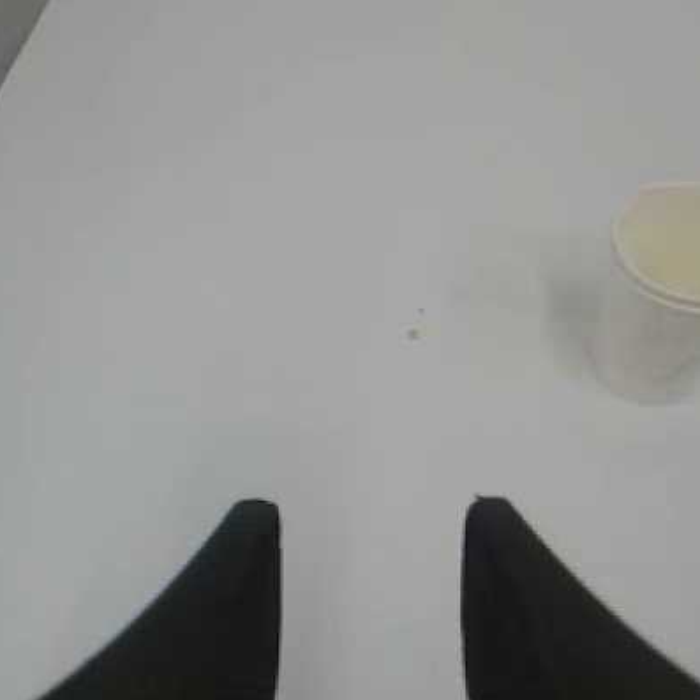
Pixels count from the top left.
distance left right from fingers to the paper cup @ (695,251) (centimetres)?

Maybe 15.8 cm right.

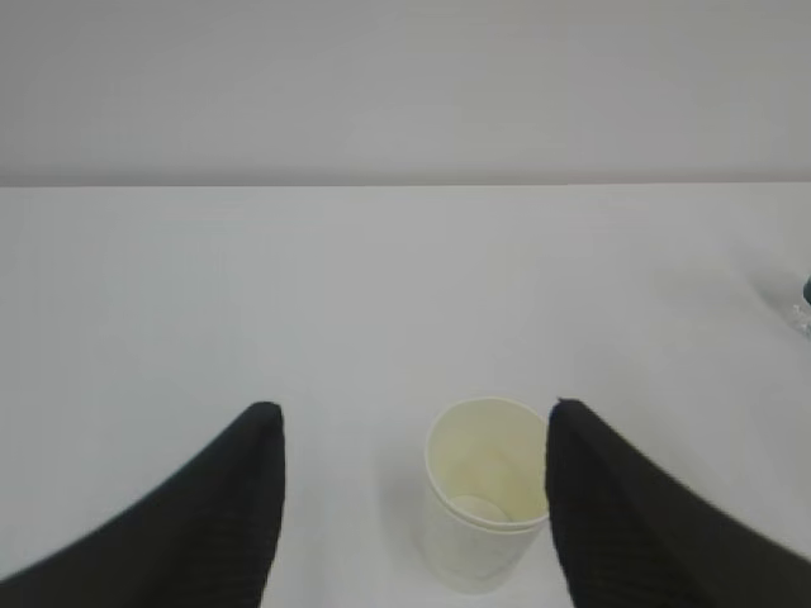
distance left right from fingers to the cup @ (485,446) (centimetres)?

Maybe 4.1 cm right.

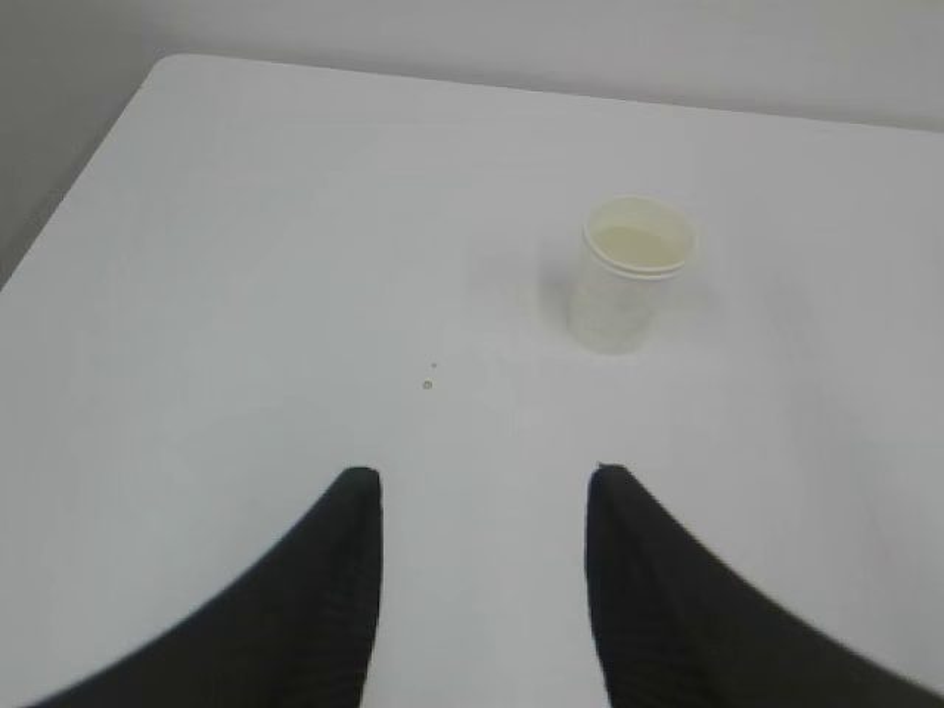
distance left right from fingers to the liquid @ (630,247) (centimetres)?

Maybe 10.0 cm right.

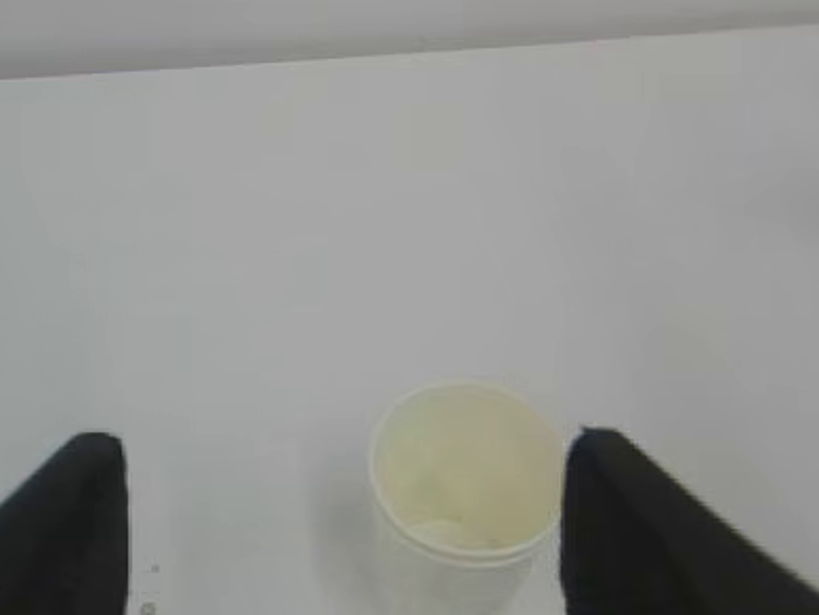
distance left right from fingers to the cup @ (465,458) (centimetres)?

Maybe 5.1 cm right.

